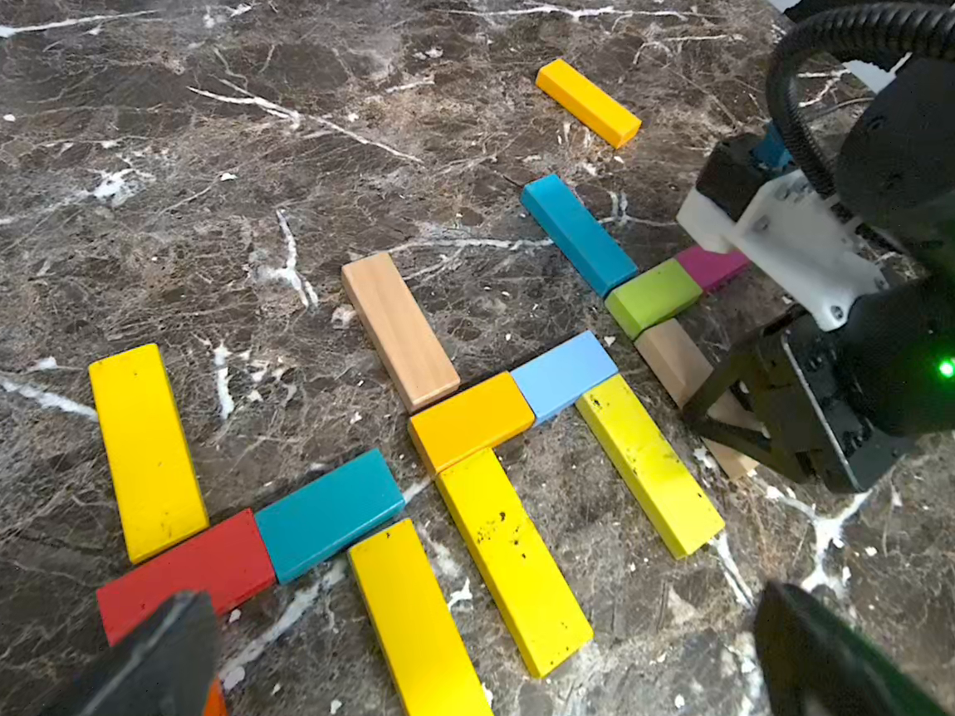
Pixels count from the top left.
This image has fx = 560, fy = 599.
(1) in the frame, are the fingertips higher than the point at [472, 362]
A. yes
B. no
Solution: B
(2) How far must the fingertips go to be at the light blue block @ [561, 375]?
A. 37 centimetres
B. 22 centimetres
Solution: B
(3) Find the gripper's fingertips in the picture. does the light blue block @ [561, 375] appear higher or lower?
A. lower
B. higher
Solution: B
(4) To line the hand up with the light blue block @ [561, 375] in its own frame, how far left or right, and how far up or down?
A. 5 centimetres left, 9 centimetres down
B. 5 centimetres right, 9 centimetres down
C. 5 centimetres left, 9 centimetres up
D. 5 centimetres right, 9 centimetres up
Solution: B
